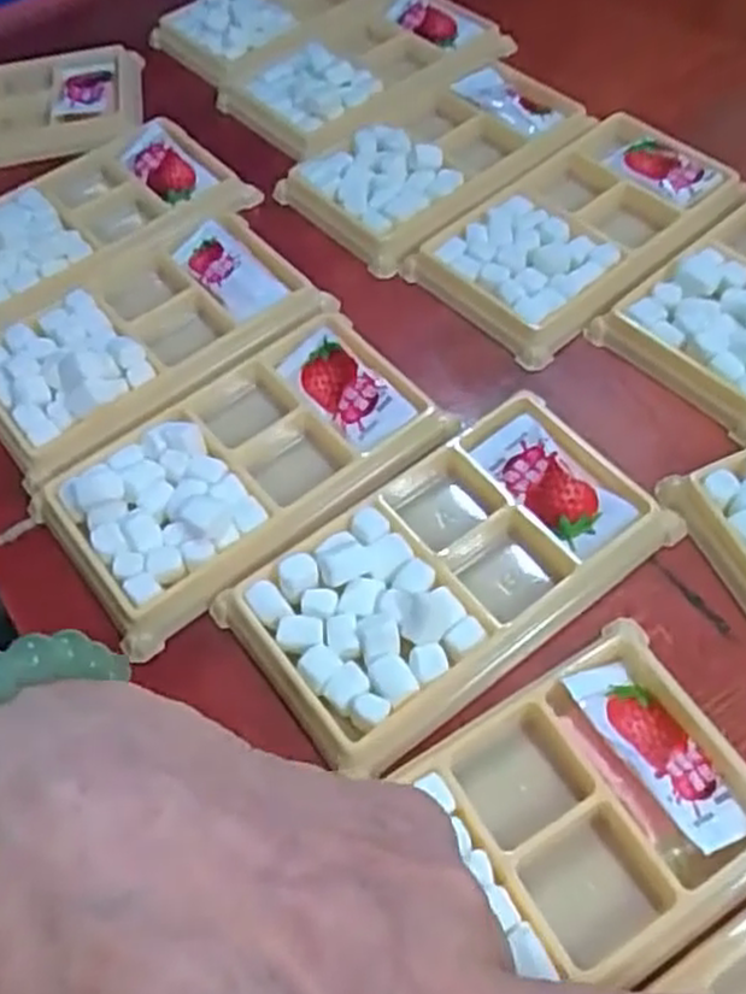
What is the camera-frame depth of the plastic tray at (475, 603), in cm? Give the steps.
Edges: (282, 699), (597, 451)
Real size across the line of sight ≈ 13.0 cm
Apparent size = √((597 - 282)² + (699 - 451)²) = 401 px
Focal length ≈ 890 px
Distance from the camera = focal length · real size / apparent size = 890 · 13.0 / 401 = 28.9 cm
